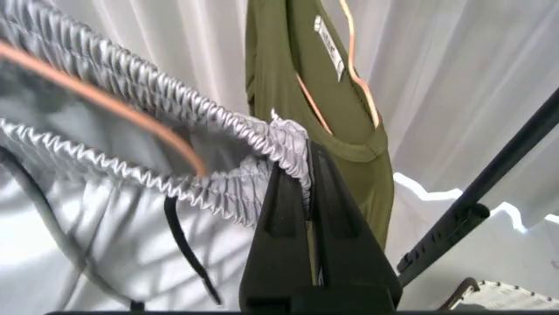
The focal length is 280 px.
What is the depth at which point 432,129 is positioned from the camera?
102.3 cm

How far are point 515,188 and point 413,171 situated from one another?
1.242 feet

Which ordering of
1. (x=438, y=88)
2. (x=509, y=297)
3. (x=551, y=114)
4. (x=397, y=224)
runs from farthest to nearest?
1. (x=397, y=224)
2. (x=438, y=88)
3. (x=509, y=297)
4. (x=551, y=114)

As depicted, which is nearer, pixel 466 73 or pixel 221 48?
pixel 466 73

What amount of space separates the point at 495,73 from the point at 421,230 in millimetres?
654

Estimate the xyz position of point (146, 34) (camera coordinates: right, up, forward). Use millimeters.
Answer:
(-527, 484, 1105)

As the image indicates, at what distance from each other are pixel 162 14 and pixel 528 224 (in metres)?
1.702

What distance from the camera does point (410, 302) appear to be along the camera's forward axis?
38.77 inches

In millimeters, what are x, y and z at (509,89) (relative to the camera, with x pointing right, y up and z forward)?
(707, 204, 849)

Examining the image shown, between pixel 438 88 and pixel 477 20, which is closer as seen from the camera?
pixel 477 20

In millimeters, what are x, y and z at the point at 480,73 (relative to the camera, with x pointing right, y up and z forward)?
(609, 251, 836)

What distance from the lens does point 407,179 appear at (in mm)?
1257

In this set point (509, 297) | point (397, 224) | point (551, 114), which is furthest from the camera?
point (397, 224)

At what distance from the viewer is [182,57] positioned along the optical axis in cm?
115.8

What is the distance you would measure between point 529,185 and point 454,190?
0.834ft

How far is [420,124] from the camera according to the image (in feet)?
3.355

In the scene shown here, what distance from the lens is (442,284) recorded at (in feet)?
3.373

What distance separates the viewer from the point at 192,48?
3.624 ft

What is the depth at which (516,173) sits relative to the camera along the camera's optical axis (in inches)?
40.61

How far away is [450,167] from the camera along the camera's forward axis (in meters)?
1.127

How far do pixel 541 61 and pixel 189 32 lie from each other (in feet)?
3.673

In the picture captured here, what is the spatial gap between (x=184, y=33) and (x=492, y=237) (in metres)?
1.488

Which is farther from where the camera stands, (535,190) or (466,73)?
(535,190)
